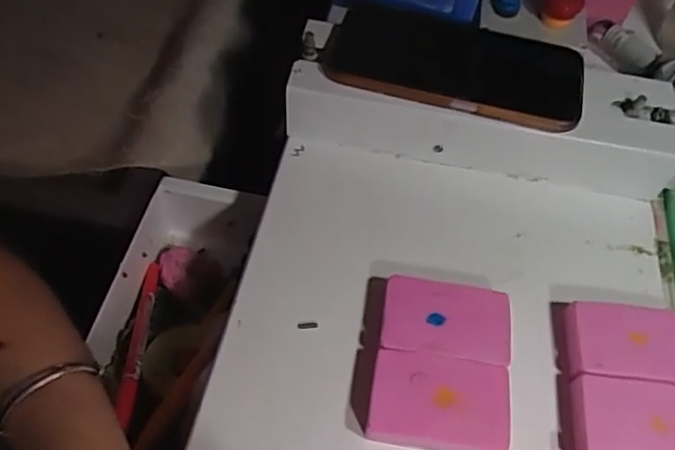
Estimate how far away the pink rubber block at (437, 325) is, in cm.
33.0
